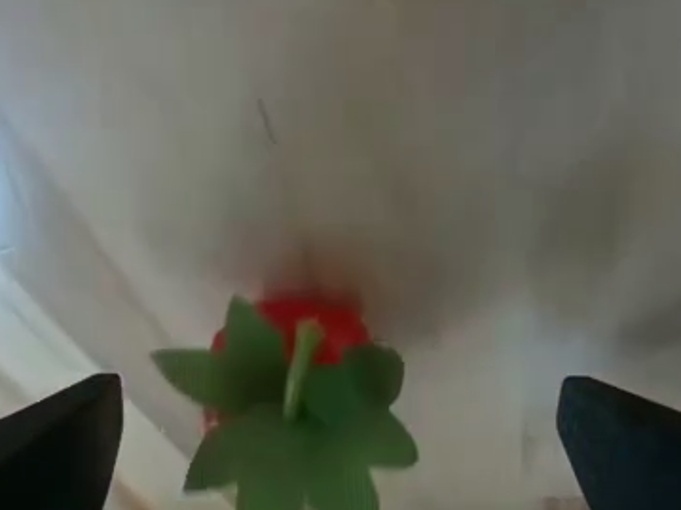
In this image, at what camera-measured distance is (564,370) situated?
0.401 ft

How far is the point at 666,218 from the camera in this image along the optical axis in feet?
0.308

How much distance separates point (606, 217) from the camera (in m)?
0.094

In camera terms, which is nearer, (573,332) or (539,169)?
(539,169)

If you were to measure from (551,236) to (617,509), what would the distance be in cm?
4.2

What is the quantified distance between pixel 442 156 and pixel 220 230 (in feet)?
0.124

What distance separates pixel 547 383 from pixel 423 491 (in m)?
0.061

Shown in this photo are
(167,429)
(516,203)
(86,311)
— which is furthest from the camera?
(167,429)

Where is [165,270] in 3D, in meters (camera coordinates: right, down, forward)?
(-0.032, 0.003, 0.110)

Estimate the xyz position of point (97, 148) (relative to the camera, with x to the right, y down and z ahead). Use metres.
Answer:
(-0.037, -0.016, 0.091)

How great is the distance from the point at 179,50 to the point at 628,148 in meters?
0.061

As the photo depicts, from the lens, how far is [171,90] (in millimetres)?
83

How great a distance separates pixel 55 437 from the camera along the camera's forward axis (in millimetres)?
78

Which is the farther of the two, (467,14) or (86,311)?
(86,311)

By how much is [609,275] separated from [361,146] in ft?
0.154

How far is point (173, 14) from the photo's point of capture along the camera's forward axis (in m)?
0.076

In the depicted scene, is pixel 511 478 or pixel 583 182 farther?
pixel 511 478

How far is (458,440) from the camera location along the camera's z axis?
0.146m

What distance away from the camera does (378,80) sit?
0.081 m

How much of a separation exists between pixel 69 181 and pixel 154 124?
0.020m

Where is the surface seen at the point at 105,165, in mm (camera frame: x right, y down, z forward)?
(-37, -14, 94)

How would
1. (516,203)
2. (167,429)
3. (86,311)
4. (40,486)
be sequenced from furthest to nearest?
1. (167,429)
2. (86,311)
3. (516,203)
4. (40,486)

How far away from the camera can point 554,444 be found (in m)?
0.143
